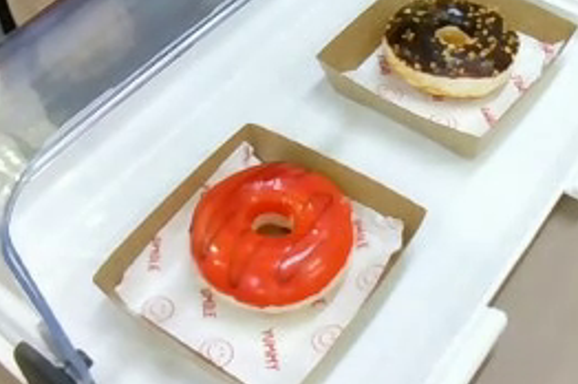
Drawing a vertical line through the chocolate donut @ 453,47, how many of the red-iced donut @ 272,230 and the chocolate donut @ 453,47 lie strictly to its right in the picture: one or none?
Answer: none
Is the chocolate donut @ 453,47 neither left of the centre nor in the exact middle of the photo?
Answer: yes
